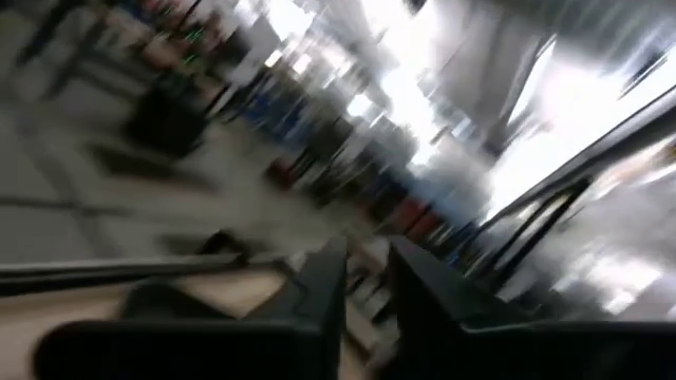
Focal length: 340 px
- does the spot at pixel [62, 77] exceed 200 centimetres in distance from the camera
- yes
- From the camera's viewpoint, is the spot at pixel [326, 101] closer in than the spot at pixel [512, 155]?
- no
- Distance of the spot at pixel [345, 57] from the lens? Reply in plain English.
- The distance from the camera to the spot at pixel [345, 57] is 490 centimetres.
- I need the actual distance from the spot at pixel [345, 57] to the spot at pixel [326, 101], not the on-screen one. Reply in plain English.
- distance from the spot at pixel [345, 57] to the spot at pixel [326, 101] is roughly 68 centimetres
